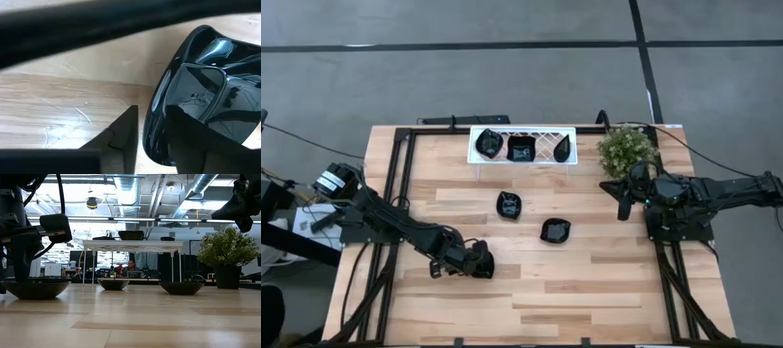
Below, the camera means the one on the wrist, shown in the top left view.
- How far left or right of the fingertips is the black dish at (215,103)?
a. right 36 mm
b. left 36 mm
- a. right 36 mm
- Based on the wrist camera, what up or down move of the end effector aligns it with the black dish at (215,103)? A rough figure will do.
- Up 9 mm
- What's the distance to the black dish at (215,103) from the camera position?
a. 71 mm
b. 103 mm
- b. 103 mm
